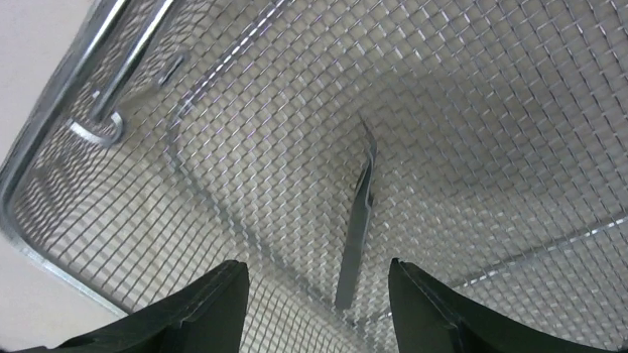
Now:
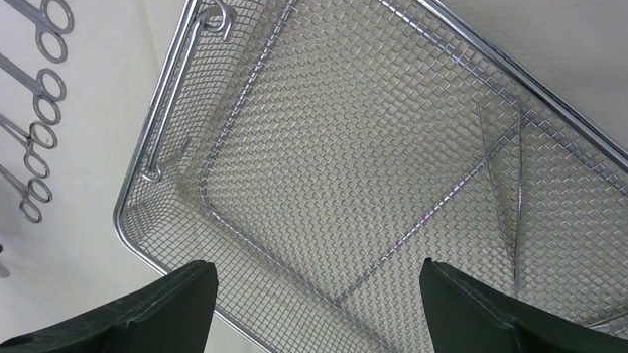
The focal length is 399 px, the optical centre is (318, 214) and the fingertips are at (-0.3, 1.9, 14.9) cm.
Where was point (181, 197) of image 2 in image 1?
[130, 147]
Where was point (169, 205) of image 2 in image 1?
[106, 160]
